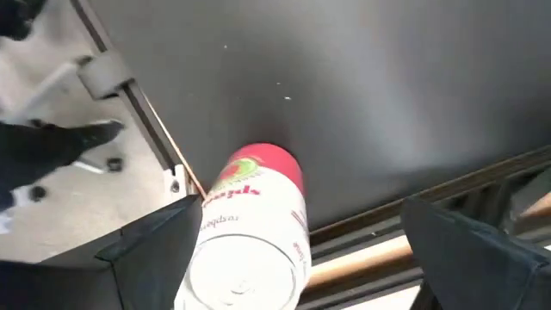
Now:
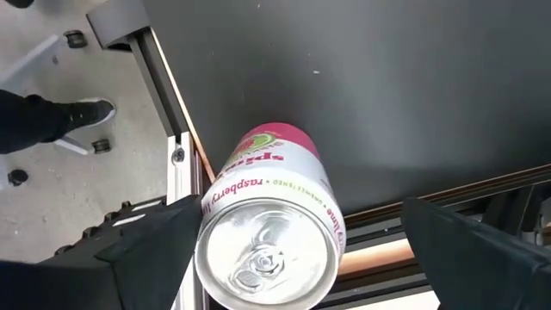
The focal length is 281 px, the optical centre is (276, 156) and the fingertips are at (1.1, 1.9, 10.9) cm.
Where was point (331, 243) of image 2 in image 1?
[293, 271]
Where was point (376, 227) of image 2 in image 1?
[367, 230]
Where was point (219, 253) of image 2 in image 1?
[201, 276]
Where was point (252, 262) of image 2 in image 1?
[228, 284]
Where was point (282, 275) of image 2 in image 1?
[252, 296]
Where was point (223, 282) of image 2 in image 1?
[204, 300]
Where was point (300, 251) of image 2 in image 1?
[268, 276]
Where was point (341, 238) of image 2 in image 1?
[305, 265]
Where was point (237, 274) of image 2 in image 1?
[215, 293]
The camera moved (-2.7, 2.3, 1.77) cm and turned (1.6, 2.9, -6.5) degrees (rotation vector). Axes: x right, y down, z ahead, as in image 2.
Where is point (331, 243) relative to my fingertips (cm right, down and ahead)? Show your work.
Same point in image 1: (293, 271)
Lens distortion: small
Corrected for the turn = (293, 271) rotated by (-1.6, -2.9, 6.5) degrees = (265, 281)
Parallax in x = 265 - 331 = -66 px
Pixels from centre = 265 - 276 = -11 px
Depth = (focal length * move right - pixels from centre * move ahead) / parallax = (281 * (-2.7) - (-11) * 1.77) / (-66) = (-758.7 - (-19.47)) / (-66) = -739.23 / (-66) = 11.2 cm
Right of the camera = (x - centre x) * depth / focal length = (331 - 276) * 11.2 / 281 = 2.2 cm
Down from the camera = (y - centre y) * depth / focal length = (243 - 156) * 11.2 / 281 = 3.5 cm
Offset = (right, down, depth) - fingertips = (2.2, 3.5, 11.2) - (1.1, 1.9, 10.9) = (1.1, 1.6, 0.3) cm
If I closed now, would that point be between the fingertips? maybe
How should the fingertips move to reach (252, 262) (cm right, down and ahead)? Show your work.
Same point in image 1: (228, 284)
Lens distortion: small
Corrected for the turn = (228, 284) rotated by (-1.6, -2.9, 6.5) degrees = (197, 288)
Parallax in x = 197 - 252 = -55 px
Pixels from centre = 197 - 276 = -79 px
Depth = (focal length * move right - pixels from centre * move ahead) / parallax = (281 * (-2.7) - (-79) * 1.77) / (-55) = (-758.7 - (-139.83)) / (-55) = -618.87 / (-55) = 11.3 cm
Right of the camera = (x - centre x) * depth / focal length = (252 - 276) * 11.3 / 281 = -1.0 cm
Down from the camera = (y - centre y) * depth / focal length = (262 - 156) * 11.3 / 281 = 4.3 cm
Offset = (right, down, depth) - fingertips = (-1.0, 4.3, 11.3) - (1.1, 1.9, 10.9) = (-2.1, 2.4, 0.4) cm
If I closed now, would that point be between the fingertips? no
